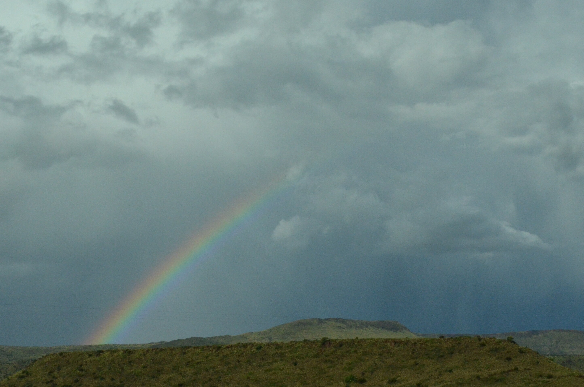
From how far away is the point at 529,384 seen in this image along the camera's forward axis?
6302cm

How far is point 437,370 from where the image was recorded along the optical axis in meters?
75.7

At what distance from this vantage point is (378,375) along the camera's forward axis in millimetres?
76457

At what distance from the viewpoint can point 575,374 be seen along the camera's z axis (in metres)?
66.4

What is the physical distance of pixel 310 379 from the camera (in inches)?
3070

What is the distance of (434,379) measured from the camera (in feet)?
234

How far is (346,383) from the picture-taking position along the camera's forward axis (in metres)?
73.7
